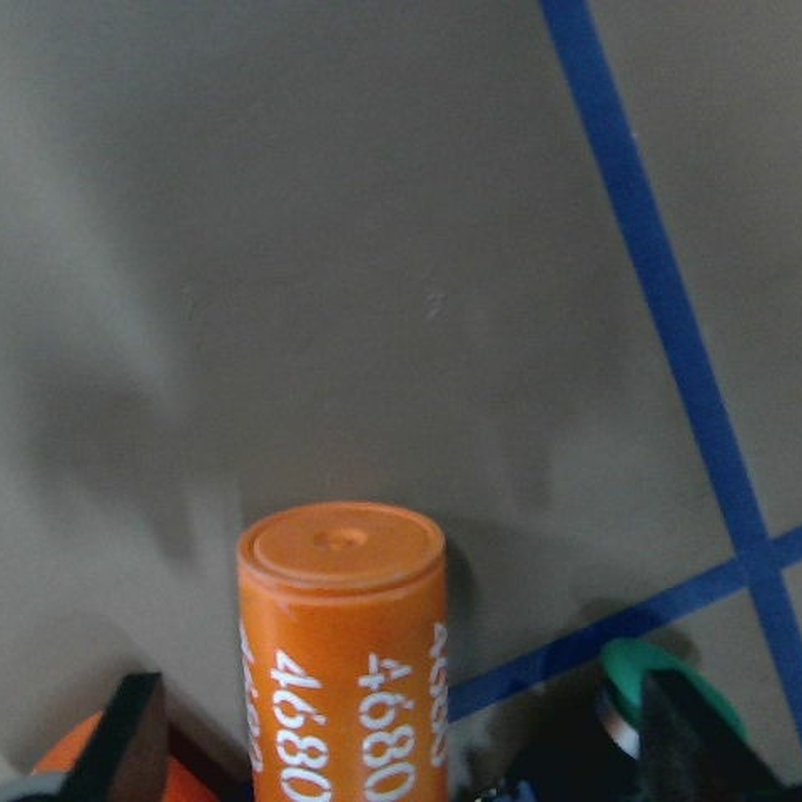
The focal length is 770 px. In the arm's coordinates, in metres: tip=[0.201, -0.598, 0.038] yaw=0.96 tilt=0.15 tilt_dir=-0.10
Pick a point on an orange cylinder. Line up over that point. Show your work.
Orange cylinder: at (343, 577)
Spot straight below the gripper: (405, 681)
Offset right in the picture ≈ -0.012 m
Offset up in the picture ≈ 0.023 m
Picture right, in the arm's axes = (cos(yaw), sin(yaw)) = (cos(0.96), sin(0.96)) = (0.574, 0.819)
Picture up, in the arm's axes = (-sin(yaw), cos(yaw)) = (-0.819, 0.574)
Move = offset right × picture right + offset up × picture up = -0.012 × (0.574, 0.819) + 0.023 × (-0.819, 0.574) = (-0.026, 0.003) m
Target = tip + move = (0.201, -0.598) + (-0.026, 0.003) = (0.175, -0.595) m
Distance to move = √((-0.026)² + 0.003²) = 0.026 m
Lined up already (within 0.02 m)? 0.026 ≥ 0.02, so no
